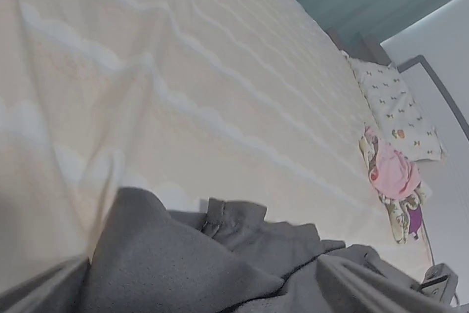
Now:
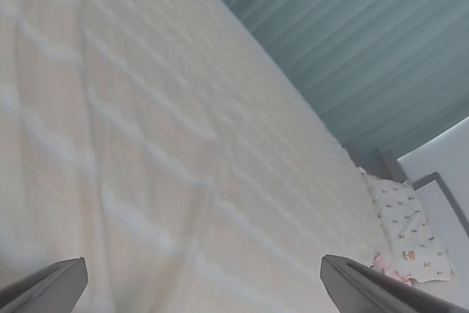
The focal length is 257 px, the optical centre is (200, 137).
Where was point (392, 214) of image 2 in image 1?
[379, 95]
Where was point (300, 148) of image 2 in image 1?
[276, 16]
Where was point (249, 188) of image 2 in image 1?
[218, 31]
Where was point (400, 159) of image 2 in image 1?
[382, 44]
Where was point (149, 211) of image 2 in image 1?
[85, 29]
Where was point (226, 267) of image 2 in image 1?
[197, 99]
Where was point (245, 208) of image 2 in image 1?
[214, 47]
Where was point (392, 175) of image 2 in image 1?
[375, 58]
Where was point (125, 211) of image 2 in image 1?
[52, 25]
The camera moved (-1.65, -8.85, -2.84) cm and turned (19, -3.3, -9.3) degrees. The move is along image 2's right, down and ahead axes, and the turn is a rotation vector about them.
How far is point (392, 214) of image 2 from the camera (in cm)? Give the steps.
In image 1: (379, 95)
Lens distortion: too large to triangulate
Depth by eye ≈ 114.4 cm
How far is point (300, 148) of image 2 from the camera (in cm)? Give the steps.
In image 1: (276, 16)
Lens distortion: too large to triangulate
Depth by eye ≈ 65.8 cm
